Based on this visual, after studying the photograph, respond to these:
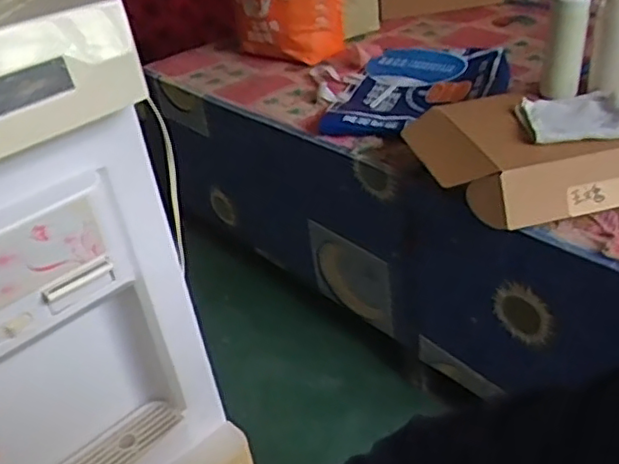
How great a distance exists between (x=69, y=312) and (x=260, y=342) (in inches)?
37.22

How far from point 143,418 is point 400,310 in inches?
27.28

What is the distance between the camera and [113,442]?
2.068ft

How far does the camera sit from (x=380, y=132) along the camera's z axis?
116.7 centimetres

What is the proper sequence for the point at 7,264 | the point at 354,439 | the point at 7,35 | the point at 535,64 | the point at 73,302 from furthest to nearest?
the point at 535,64, the point at 354,439, the point at 73,302, the point at 7,264, the point at 7,35

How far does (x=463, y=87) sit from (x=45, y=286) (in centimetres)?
99.3

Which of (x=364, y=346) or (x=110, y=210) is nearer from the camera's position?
(x=110, y=210)

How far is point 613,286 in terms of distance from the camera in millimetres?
802

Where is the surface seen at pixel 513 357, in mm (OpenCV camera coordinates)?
(333, 205, 1033)

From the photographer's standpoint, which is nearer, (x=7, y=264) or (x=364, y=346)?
(x=7, y=264)

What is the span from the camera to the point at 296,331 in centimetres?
146.7

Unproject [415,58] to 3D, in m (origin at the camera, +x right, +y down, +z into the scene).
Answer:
(0.238, -0.389, 1.426)

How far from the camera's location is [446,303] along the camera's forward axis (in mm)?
1116

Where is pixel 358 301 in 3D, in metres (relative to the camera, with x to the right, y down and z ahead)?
(0.103, 0.146, 1.340)

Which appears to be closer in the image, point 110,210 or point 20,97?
point 20,97

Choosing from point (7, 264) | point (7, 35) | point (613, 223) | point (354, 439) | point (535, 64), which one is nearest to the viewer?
point (7, 35)

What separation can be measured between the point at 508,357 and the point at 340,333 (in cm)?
48.4

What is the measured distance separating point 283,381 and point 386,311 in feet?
0.893

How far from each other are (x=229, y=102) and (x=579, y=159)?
32.87 inches

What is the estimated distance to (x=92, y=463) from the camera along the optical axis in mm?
613

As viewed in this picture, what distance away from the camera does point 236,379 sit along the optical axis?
4.430 feet

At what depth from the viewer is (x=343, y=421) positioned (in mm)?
1254

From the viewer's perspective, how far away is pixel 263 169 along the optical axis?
1.459 metres
